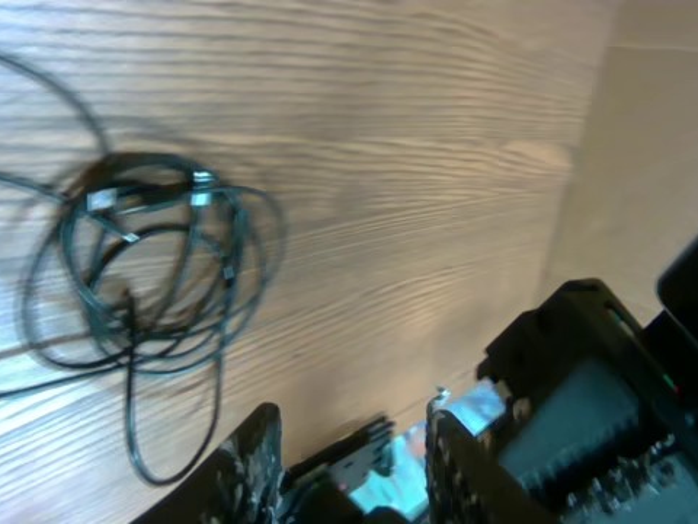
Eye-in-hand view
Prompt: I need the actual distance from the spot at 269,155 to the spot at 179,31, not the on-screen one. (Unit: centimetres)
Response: 11 cm.

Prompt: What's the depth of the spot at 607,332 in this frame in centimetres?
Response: 14 cm.

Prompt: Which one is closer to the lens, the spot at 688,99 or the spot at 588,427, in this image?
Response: The spot at 588,427.

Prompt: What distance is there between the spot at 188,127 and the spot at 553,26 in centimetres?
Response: 51 cm.

